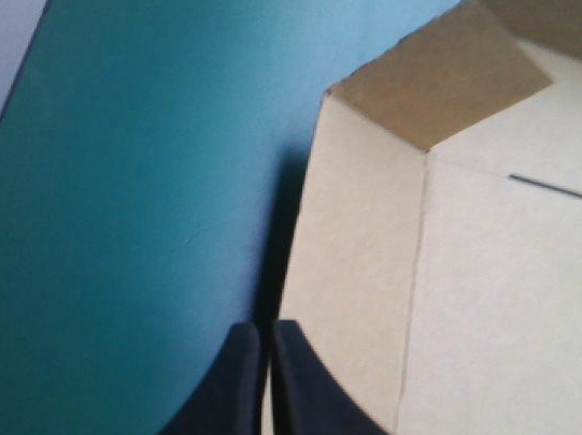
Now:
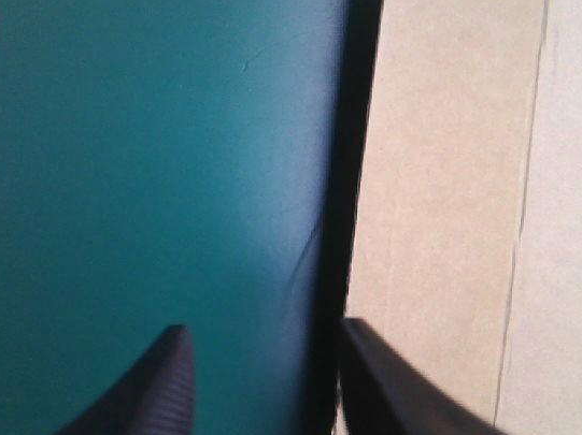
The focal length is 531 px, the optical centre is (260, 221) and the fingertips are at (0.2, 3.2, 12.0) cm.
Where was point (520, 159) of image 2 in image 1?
[400, 334]
